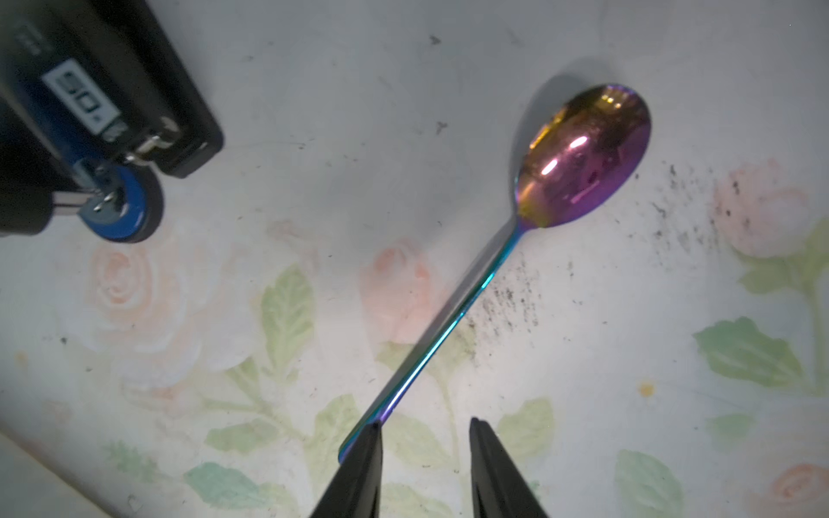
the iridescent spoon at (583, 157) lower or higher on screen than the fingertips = higher
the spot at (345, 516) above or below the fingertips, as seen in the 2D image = below
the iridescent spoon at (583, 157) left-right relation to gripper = right
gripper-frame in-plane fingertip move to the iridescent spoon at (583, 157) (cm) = right by 6.2; up by 7.3
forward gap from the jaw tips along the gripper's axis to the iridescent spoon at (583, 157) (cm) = 5.4
